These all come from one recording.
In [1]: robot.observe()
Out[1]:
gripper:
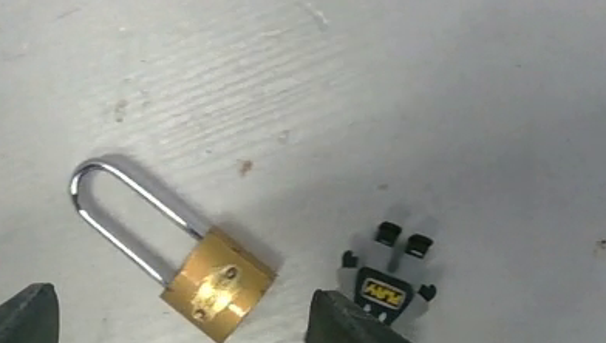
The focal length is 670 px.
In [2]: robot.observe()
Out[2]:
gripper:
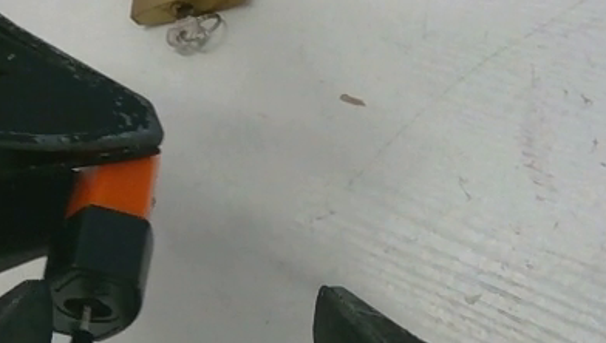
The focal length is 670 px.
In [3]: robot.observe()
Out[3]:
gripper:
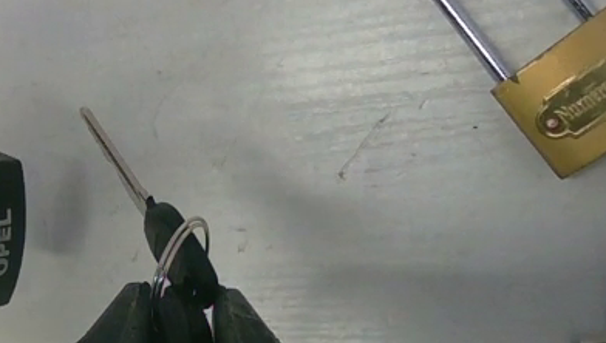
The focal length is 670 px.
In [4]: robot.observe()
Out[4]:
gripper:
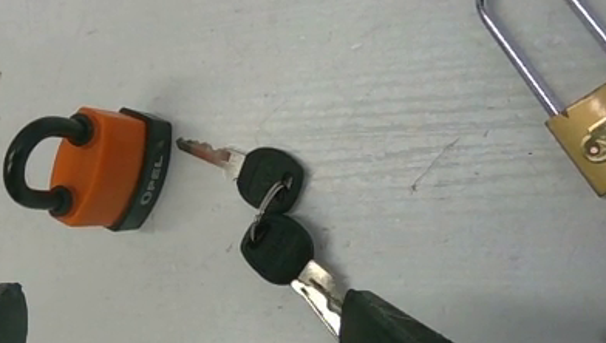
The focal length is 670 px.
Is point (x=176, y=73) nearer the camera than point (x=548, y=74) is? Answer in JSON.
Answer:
{"value": false}
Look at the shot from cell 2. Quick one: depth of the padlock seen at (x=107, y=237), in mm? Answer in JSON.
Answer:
{"value_mm": 145}
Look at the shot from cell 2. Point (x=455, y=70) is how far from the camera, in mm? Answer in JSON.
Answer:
{"value_mm": 292}
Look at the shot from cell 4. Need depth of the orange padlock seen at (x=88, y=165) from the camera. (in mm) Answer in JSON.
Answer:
{"value_mm": 225}
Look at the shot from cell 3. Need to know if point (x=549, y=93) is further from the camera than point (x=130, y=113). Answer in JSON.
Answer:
{"value": false}
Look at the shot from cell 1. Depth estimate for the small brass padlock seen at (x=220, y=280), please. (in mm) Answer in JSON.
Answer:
{"value_mm": 209}
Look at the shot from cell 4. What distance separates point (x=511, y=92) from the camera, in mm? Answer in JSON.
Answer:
{"value_mm": 219}
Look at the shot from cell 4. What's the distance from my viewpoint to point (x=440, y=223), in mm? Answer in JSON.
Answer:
{"value_mm": 225}
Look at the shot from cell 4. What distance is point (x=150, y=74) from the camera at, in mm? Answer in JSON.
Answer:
{"value_mm": 266}
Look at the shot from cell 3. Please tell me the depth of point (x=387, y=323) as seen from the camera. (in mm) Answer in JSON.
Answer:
{"value_mm": 187}
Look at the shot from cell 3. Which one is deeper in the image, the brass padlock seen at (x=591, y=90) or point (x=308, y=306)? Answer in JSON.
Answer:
{"value": "point (x=308, y=306)"}
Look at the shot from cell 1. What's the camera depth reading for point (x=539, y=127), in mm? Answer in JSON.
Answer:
{"value_mm": 207}
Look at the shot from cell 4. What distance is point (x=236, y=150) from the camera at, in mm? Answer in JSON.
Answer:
{"value_mm": 251}
